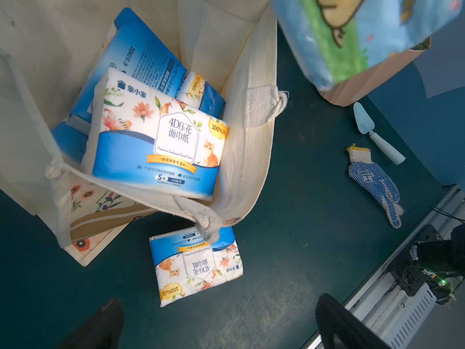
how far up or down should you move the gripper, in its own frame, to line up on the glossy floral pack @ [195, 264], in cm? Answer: 13.2 cm down.
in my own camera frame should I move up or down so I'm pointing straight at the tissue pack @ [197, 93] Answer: Up.
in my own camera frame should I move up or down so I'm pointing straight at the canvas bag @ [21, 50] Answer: Up.
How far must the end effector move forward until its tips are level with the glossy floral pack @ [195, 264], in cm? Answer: Approximately 13.4 cm.
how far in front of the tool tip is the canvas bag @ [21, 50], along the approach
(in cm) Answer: Approximately 15.8 cm.
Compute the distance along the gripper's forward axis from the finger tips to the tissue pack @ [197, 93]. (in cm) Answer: Approximately 21.4 cm.
